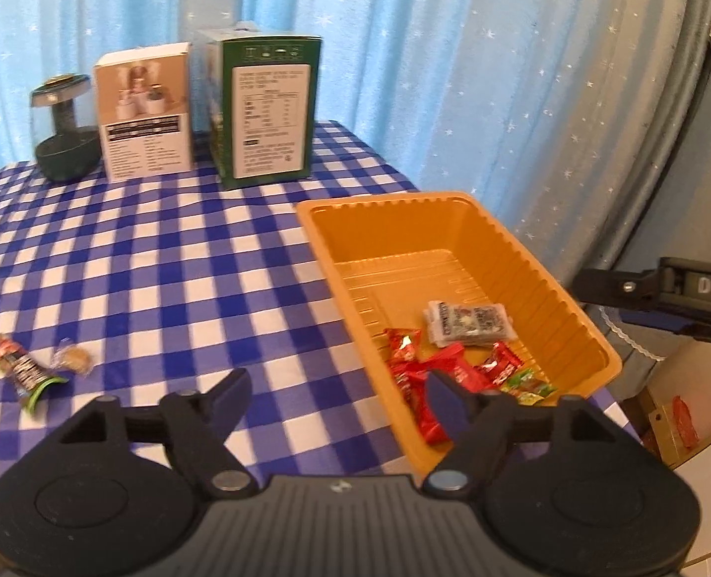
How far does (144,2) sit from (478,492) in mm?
915

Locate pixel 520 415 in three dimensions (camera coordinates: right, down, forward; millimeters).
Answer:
(44, 33, 86)

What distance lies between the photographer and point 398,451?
25.4cm

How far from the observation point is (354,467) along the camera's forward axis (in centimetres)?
24.0

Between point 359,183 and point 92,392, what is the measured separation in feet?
1.423

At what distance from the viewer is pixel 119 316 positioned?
0.291m

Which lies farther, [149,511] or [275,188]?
[275,188]

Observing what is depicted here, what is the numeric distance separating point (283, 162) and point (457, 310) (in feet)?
0.997

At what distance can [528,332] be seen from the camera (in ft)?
1.117

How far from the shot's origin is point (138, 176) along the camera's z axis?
1.524 ft

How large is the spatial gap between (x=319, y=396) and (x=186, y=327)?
0.133m

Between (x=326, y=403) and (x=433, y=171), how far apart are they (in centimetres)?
76.0

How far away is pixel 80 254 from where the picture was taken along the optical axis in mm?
333

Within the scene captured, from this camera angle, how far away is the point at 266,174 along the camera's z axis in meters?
0.474

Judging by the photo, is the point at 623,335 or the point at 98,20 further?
the point at 623,335

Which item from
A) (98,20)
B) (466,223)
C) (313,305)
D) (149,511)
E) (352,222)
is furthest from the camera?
(98,20)

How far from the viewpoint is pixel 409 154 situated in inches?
33.68

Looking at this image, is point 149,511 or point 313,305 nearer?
point 149,511

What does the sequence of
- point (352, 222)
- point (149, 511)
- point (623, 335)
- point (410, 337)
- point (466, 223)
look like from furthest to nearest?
point (623, 335), point (466, 223), point (352, 222), point (410, 337), point (149, 511)

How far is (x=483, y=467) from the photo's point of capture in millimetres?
64

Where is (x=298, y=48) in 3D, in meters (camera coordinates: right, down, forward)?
(-0.065, -0.287, 0.372)

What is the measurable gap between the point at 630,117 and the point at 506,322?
3.022 feet

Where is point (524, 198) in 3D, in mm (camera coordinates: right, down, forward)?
(533, -281, 1052)
